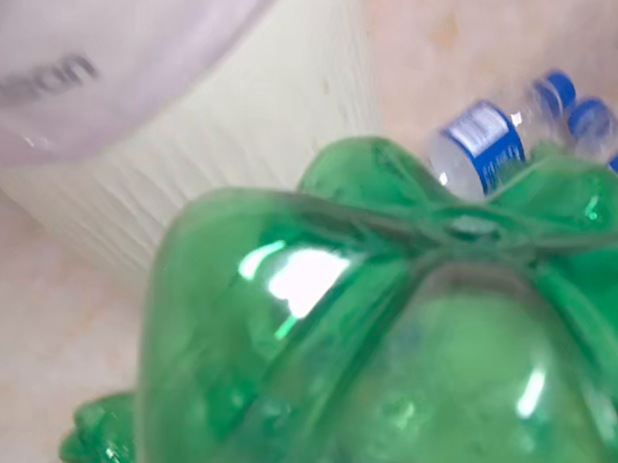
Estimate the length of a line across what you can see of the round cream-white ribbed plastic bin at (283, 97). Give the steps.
True size ≈ 20.1 cm
Edge pixels: (65, 244), (363, 14)
Size in the image = √((363 − 65)² + (244 − 14)²) = 376 px
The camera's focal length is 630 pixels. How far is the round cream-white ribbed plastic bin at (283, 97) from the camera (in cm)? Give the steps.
Distance from the camera = focal length × true size / size in the image = 630 × 20.1 / 376 = 33.7 cm
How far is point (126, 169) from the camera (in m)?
0.287
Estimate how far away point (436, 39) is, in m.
0.572
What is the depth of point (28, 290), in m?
0.502
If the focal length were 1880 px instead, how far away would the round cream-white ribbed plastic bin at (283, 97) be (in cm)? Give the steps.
Distance from the camera = focal length × true size / size in the image = 1880 × 20.1 / 376 = 100.5 cm
